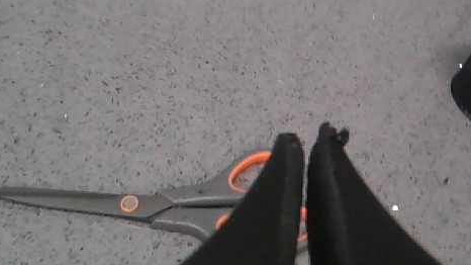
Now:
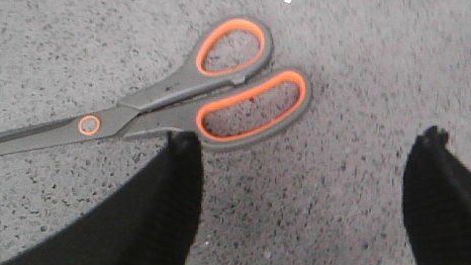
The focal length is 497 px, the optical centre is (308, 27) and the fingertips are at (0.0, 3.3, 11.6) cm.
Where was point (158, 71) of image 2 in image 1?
[195, 177]
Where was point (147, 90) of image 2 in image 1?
[183, 188]
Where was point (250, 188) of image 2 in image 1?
out of view
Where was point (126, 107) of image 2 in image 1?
[163, 198]
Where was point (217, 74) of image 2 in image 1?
[243, 191]
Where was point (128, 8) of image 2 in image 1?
[186, 123]
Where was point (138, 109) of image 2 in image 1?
[172, 202]
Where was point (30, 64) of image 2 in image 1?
[98, 144]
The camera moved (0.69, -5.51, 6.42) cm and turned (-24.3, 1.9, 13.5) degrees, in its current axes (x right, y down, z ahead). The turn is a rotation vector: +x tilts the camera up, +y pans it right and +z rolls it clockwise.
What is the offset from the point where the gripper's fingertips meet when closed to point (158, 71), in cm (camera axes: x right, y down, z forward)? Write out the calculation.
Match in image 1: (195, 177)
Lens distortion: small
Without the rotation = (195, 177) rotated by (24.3, -1.9, -13.5) degrees = (195, -13)
Parallax in y = -13 - 71 = -84 px
Pixels from centre = -13 - 27 = -40 px
Depth = (focal length * move down - pixels from centre * move ahead) / parallax = (497 * (-5.51) - (-40) * 6.42) / (-84) = (-2738.47 - (-256.8)) / (-84) = -2481.67 / (-84) = 29.5 cm
Right of the camera = (x - centre x) * depth / focal length = (158 - 308) * 29.5 / 497 = -8.9 cm
Down from the camera = (y - centre y) * depth / focal length = (71 - 27) * 29.5 / 497 = 2.6 cm
From the fingertips = (right, down, depth) - fingertips = (-8.9, 2.6, 29.5) - (0.0, 3.3, 11.6) = (-8.9, -0.7, 17.9) cm
Would closing now pinch that exact spot? no
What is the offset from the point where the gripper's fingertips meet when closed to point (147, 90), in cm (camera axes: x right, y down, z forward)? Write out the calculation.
Match in image 1: (183, 188)
Lens distortion: small
Without the rotation = (183, 188) rotated by (24.3, -1.9, -13.5) degrees = (188, -1)
Parallax in y = -1 - 90 = -91 px
Pixels from centre = -1 - 27 = -28 px
Depth = (focal length * move down - pixels from centre * move ahead) / parallax = (497 * (-5.51) - (-28) * 6.42) / (-91) = (-2738.47 - (-179.76)) / (-91) = -2558.71 / (-91) = 28.1 cm
Right of the camera = (x - centre x) * depth / focal length = (147 - 308) * 28.1 / 497 = -9.1 cm
Down from the camera = (y - centre y) * depth / focal length = (90 - 27) * 28.1 / 497 = 3.6 cm
From the fingertips = (right, down, depth) - fingertips = (-9.1, 3.6, 28.1) - (0.0, 3.3, 11.6) = (-9.1, 0.3, 16.5) cm
Would closing now pinch that exact spot? no
